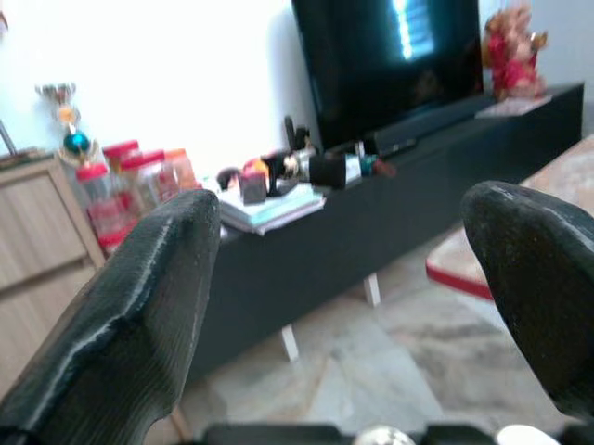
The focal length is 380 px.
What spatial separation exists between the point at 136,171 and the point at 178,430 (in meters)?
0.598

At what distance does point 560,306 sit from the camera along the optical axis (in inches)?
2.65

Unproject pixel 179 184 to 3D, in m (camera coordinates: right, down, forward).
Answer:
(-0.311, -0.090, 1.003)

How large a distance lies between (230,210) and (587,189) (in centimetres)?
81.0

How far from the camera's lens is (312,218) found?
1.069m

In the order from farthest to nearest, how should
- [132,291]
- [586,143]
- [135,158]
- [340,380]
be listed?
[340,380]
[135,158]
[586,143]
[132,291]

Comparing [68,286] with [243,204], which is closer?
[68,286]

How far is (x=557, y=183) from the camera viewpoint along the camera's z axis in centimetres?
45.7

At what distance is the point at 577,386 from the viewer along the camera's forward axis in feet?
0.217

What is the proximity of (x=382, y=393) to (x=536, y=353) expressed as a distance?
3.611 feet

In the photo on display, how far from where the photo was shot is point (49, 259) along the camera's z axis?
2.079ft

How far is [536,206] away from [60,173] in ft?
2.329

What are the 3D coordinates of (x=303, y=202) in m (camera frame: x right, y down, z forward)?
(0.021, -0.041, 1.022)

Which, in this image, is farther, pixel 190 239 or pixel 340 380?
pixel 340 380

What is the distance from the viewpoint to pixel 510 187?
3.44 inches

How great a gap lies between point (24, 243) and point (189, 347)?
2.231 ft

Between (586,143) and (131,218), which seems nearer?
(586,143)

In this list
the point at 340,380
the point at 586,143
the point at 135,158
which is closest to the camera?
the point at 586,143

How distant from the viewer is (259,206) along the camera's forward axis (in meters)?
1.001

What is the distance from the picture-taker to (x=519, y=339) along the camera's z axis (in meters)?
0.082

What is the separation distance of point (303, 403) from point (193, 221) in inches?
45.11

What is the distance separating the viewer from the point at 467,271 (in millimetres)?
337

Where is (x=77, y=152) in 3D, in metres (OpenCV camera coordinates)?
(-0.621, -0.185, 1.067)
